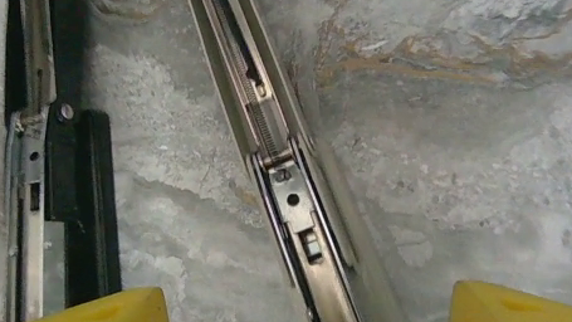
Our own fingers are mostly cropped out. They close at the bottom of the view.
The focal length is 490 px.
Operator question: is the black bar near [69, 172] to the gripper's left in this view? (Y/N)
Y
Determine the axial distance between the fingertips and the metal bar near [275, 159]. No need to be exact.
7 cm
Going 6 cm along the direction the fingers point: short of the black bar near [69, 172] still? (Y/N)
Y
